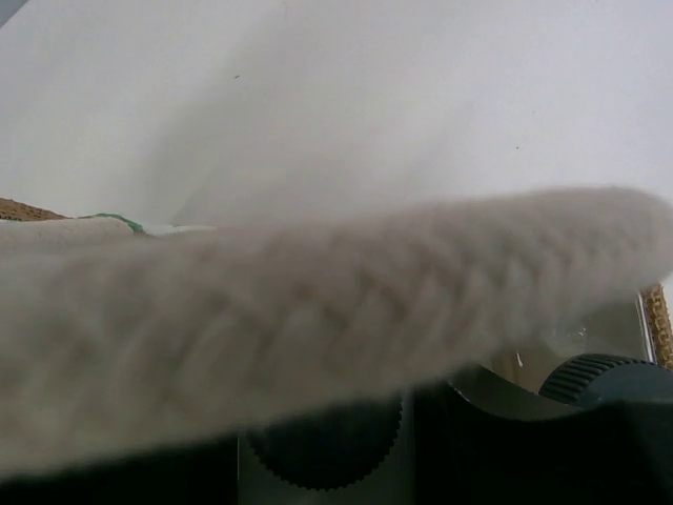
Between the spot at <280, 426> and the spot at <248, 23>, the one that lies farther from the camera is the spot at <248, 23>.
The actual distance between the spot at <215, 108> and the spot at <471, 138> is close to 7.0 inches.
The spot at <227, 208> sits 10.8 inches from the camera.
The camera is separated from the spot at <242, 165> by 11.0 inches.
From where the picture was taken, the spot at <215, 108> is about 11.2 inches away.
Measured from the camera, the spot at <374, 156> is 11.0 inches away.
